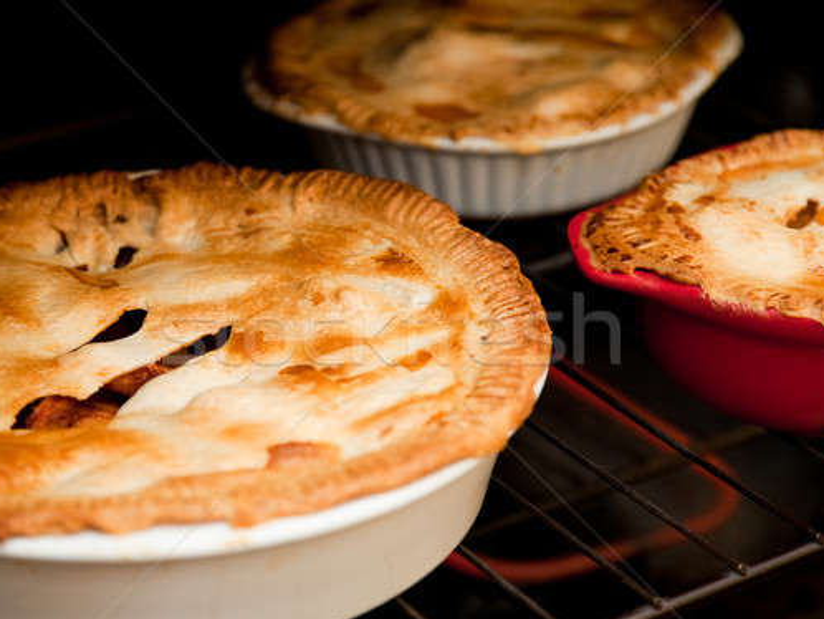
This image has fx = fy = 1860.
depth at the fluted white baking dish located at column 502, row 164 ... 41 in
